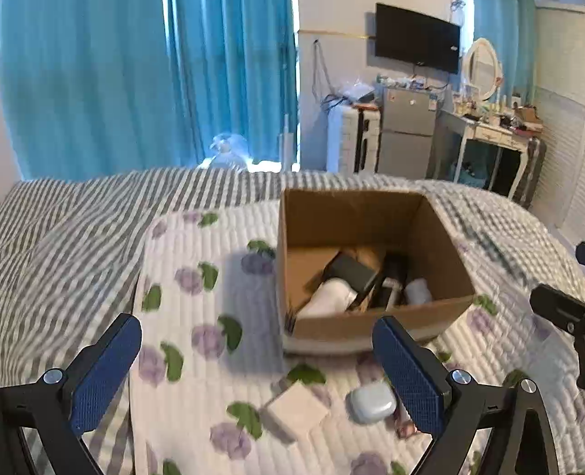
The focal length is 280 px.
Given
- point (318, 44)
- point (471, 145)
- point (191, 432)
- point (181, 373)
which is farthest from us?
point (471, 145)

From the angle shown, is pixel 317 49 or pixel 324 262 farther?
pixel 317 49

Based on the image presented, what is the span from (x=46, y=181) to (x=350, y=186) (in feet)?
2.63

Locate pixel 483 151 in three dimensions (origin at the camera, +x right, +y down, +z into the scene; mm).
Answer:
(1675, -720, 1951)

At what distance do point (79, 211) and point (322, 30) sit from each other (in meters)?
1.98

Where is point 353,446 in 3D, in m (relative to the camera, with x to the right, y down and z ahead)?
(0.072, 0.220, 0.234)

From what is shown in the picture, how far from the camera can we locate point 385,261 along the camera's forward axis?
1.373 feet

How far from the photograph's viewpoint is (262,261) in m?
0.41

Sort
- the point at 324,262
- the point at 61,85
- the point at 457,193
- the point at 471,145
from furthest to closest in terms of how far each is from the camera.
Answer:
1. the point at 471,145
2. the point at 61,85
3. the point at 457,193
4. the point at 324,262

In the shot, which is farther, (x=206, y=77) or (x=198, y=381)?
(x=206, y=77)

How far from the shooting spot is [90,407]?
2.12 inches

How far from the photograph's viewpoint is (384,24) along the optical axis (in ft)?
4.94

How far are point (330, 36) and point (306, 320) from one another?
2096mm

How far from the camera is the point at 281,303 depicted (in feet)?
0.90

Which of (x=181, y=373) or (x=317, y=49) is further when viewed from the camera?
(x=317, y=49)

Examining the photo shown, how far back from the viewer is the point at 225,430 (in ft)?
0.76

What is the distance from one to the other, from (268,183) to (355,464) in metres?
0.51

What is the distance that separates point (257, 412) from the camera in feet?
0.85

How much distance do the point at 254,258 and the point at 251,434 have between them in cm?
25.0

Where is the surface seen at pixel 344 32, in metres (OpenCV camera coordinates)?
(0.425, -1.471, 1.627)

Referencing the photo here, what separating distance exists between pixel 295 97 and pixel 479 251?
74.04 inches

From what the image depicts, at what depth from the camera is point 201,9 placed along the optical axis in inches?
59.69

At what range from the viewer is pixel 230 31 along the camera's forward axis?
1656 millimetres
